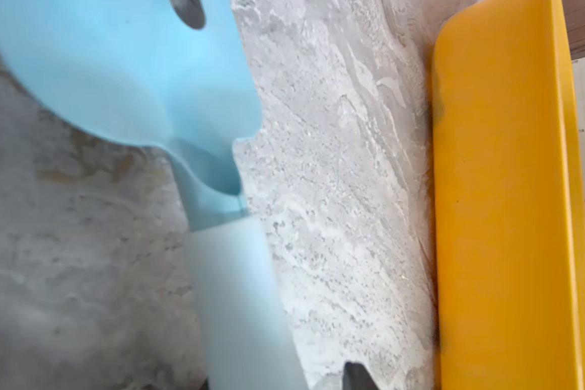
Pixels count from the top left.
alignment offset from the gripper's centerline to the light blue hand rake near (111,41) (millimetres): left by 39; up by 81
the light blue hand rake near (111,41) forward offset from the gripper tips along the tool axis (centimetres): 1.8
